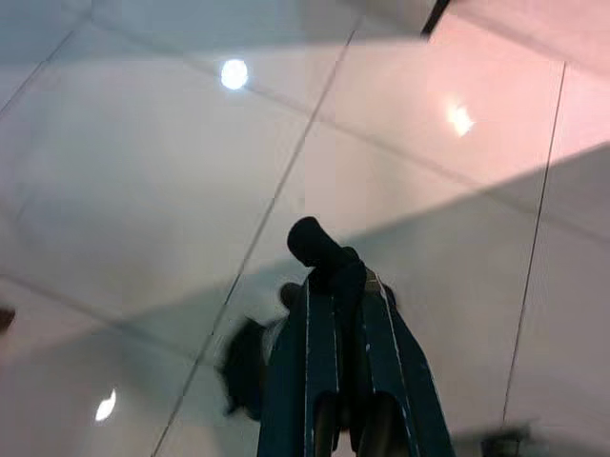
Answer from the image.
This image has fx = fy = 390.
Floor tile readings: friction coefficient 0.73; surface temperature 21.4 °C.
is the point at (312, 244) nearer to camera compared to pixel (428, 198)

Yes.

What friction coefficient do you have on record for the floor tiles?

The recorded friction coefficient of the floor tiles is 0.73.

Pixel (402, 116) — depth in centimetres? Reply in plain English.

From the viewpoint of this photo, pixel (402, 116) is 81.9 centimetres away.

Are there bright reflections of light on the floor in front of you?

Yes, there are.

Pixel (532, 200) and pixel (402, 116): distance in centimetres? Reply in plain English.

Taking depth into account, pixel (532, 200) and pixel (402, 116) are 33.3 centimetres apart.

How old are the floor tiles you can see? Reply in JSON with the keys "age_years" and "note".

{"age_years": null, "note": "I can't tell the age of the tiles from the photo."}

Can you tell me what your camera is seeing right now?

I see a shiny, pale tiled floor with light reflections and grey shadowy areas, with dark gripper jaws at the bottom meeting around a black, rounded-ended thing and some blurry dark shapes nearby.

